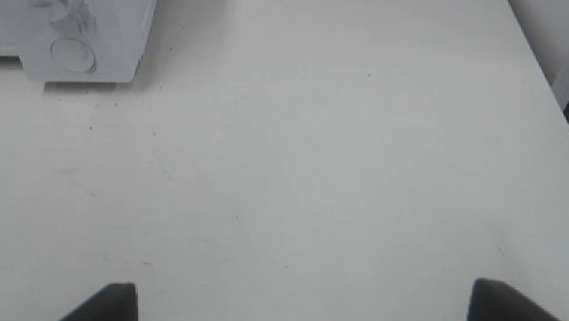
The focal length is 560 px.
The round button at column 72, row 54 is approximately 4 centimetres in width.
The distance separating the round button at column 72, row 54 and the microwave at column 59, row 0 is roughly 6 centimetres.
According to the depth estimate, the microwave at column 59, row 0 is 43 centimetres from the camera.
